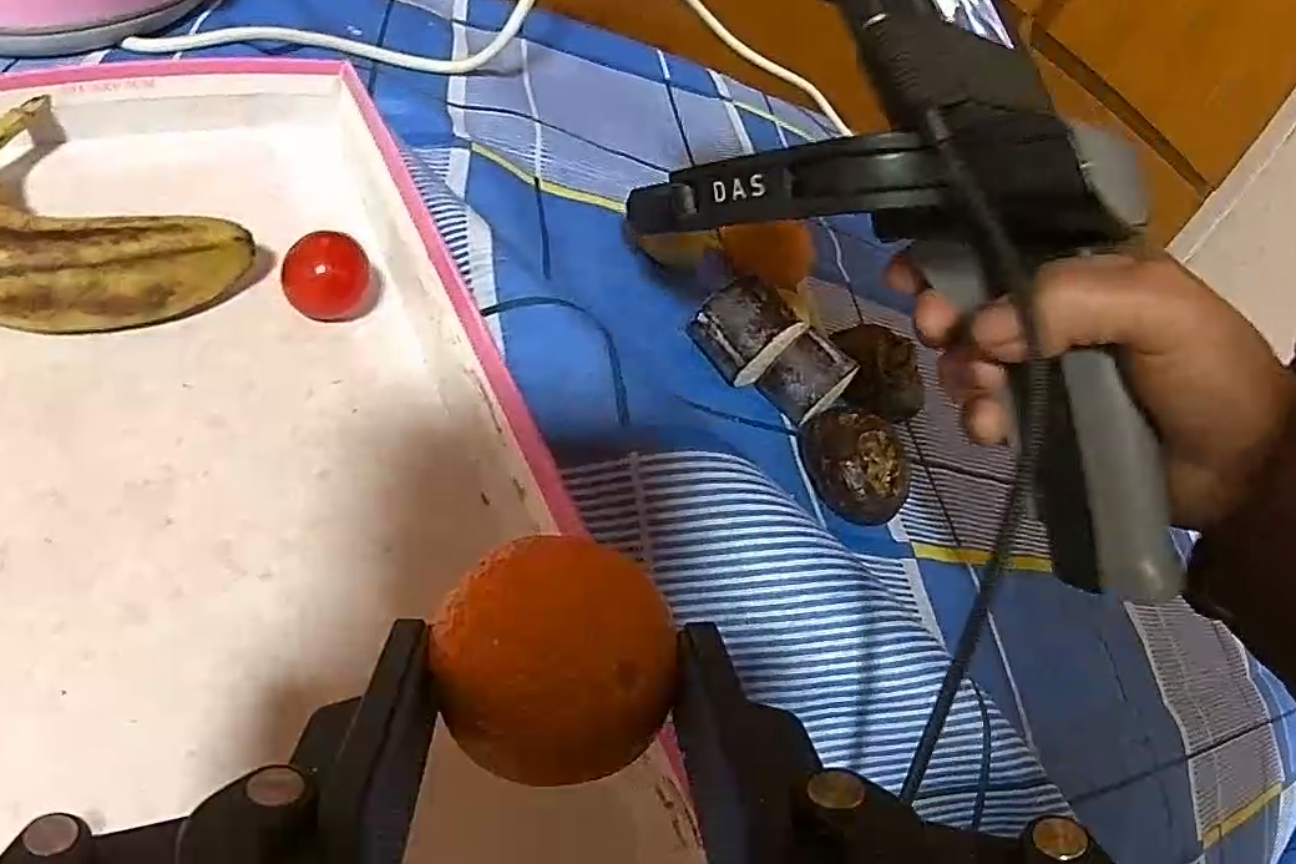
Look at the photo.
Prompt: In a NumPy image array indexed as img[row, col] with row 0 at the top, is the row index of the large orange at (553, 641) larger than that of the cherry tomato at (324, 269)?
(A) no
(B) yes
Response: (B) yes

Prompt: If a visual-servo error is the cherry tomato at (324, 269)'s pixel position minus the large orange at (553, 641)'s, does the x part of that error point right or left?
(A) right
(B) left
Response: (B) left

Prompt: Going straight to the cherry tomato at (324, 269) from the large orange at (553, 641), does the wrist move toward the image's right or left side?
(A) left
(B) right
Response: (A) left

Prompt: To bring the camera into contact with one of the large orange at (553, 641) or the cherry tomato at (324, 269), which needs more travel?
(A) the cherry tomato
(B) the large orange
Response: (A) the cherry tomato

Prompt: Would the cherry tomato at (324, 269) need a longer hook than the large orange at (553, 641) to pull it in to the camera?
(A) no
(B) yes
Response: (B) yes

